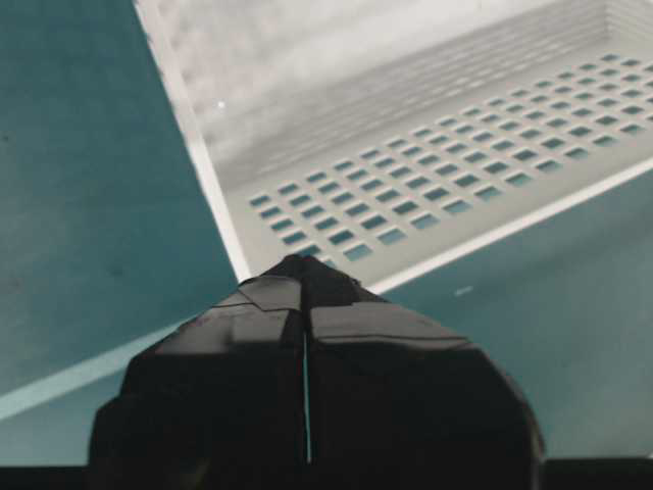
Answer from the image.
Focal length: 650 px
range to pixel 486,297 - 427 millimetres
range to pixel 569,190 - 274 millimetres
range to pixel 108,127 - 306 millimetres
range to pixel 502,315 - 439 millimetres
